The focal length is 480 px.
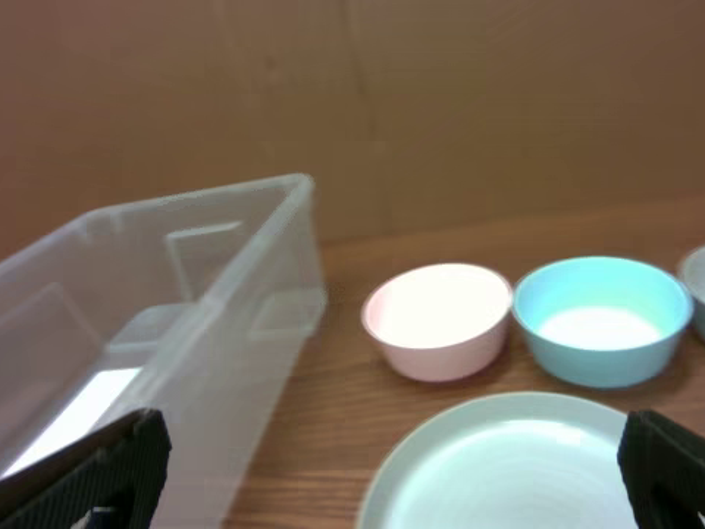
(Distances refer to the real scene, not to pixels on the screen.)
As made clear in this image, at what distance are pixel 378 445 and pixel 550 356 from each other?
135 millimetres

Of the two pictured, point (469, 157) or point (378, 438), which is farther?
point (469, 157)

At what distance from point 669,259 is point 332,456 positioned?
0.360 metres

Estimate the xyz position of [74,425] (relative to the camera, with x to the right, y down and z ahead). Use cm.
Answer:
(-24.0, 13.9, 42.9)

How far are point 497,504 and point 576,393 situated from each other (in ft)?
0.346

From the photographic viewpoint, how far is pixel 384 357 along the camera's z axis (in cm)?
41.3

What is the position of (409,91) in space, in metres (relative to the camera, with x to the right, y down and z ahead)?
(0.068, -0.204, 0.559)

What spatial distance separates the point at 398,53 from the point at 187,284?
357 mm

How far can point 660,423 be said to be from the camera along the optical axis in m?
0.079

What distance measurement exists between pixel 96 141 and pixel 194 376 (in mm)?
522

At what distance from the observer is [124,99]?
2.062 ft

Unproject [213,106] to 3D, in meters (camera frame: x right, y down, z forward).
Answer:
(-0.174, -0.199, 0.612)

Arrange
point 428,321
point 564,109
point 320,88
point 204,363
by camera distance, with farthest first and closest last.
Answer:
point 320,88 > point 564,109 > point 428,321 > point 204,363

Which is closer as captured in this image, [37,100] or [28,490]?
[28,490]

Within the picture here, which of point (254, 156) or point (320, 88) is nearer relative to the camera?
point (320, 88)

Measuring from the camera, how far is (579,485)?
0.858 feet

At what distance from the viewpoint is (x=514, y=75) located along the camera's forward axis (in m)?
0.528

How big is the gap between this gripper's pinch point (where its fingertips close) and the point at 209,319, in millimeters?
206

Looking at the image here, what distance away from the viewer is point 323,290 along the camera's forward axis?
1.645 feet

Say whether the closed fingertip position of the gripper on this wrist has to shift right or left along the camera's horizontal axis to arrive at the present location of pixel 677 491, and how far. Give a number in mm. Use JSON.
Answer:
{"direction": "right", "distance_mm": 46}

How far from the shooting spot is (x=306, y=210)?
441 mm

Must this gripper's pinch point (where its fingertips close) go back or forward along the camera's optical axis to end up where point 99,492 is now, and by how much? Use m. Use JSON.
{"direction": "back", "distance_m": 0.017}

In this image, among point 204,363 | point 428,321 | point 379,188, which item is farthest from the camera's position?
point 379,188

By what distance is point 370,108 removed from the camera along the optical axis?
0.577 m

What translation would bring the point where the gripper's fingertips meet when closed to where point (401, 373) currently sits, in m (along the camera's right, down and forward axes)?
(0.034, 0.055, 0.293)

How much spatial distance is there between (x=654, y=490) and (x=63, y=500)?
0.094m

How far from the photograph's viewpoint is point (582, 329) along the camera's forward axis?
37.4 cm
